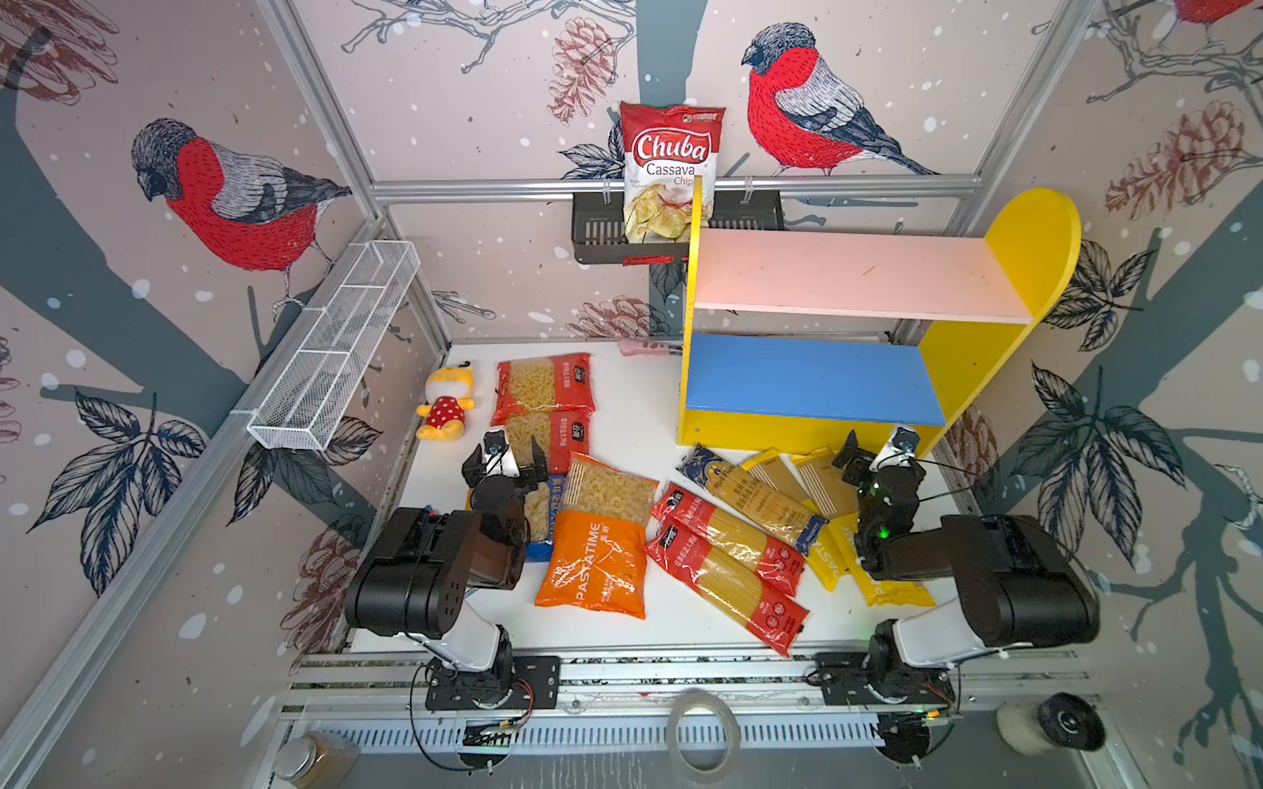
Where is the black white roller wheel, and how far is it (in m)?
(1060, 717), 0.622 m
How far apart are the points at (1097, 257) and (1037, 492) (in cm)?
40.0
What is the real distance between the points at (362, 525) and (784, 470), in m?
0.849
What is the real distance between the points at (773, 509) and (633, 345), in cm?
52.2
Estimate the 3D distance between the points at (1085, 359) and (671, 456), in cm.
70.1
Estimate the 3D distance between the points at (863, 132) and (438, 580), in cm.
100.0
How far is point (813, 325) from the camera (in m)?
1.264
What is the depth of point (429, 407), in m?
1.048
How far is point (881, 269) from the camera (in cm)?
77.1
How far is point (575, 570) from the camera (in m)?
0.802
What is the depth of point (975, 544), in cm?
49.0
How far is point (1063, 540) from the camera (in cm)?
78.5
